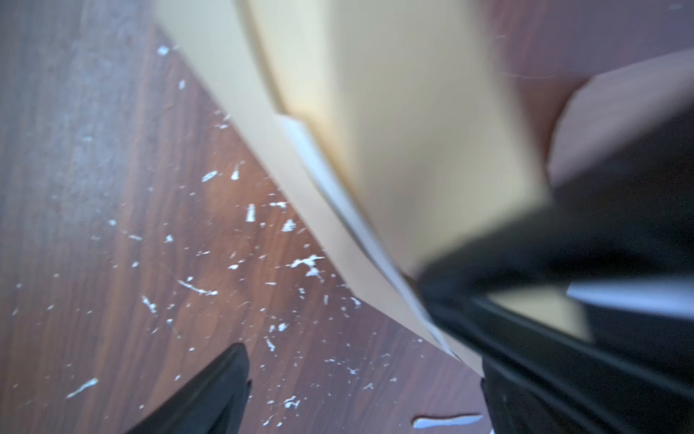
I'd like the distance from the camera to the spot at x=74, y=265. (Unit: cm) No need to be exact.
15 cm.
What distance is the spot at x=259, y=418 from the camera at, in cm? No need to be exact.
26 cm.
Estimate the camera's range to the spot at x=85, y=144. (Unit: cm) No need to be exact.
13 cm.
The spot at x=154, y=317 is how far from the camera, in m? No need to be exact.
0.18 m.
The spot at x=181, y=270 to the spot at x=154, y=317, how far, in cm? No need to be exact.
4 cm.
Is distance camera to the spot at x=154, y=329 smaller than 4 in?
No.
